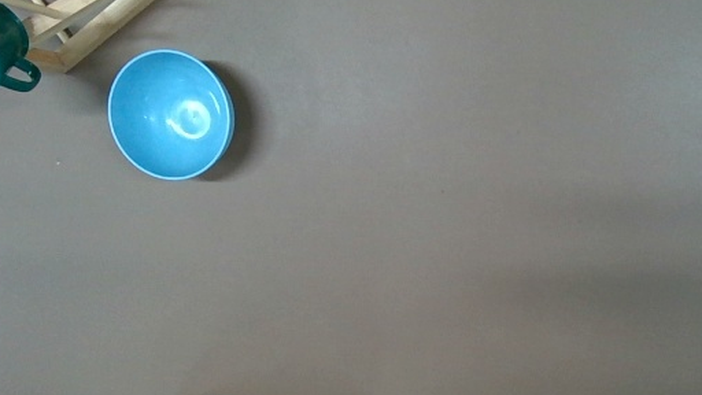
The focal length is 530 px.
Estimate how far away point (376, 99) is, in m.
0.591
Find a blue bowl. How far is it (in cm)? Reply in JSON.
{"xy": [169, 106], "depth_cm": 58.9}
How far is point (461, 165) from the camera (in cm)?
59.8
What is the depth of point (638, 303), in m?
0.612
